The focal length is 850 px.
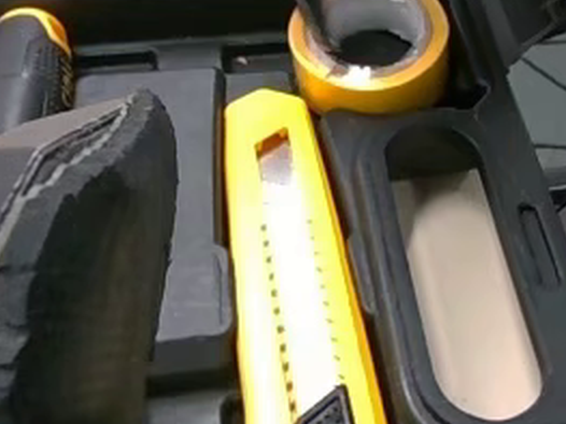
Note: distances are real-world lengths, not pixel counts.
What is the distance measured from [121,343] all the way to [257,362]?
116 millimetres

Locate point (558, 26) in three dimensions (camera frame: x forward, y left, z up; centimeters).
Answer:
(24.1, -8.2, 5.5)

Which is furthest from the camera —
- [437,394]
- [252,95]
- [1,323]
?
[252,95]

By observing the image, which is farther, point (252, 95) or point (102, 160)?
point (252, 95)

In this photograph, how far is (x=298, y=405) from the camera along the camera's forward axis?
18.5cm

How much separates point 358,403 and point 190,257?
0.06 m

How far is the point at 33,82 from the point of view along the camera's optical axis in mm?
240

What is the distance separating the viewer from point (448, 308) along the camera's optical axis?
0.21 metres

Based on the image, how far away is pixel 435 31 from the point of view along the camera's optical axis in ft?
0.77

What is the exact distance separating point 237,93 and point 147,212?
164 millimetres

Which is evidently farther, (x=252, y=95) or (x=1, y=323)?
(x=252, y=95)

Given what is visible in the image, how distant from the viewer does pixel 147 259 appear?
3.45 inches

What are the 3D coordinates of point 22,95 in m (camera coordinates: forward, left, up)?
(0.237, 0.068, 0.031)

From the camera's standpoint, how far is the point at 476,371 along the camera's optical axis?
19.2cm

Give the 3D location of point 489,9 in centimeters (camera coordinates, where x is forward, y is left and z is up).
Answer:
(24.6, -6.2, 6.1)

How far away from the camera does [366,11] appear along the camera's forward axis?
0.811ft

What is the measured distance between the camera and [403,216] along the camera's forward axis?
0.23 meters

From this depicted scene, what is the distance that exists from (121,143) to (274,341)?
0.385 ft

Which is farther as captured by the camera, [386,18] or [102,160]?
[386,18]

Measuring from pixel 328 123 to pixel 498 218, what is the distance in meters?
0.05

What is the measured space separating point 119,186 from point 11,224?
1.4 centimetres

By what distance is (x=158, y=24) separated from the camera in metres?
0.26

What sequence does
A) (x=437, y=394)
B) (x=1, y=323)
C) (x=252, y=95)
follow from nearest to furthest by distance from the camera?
(x=1, y=323), (x=437, y=394), (x=252, y=95)
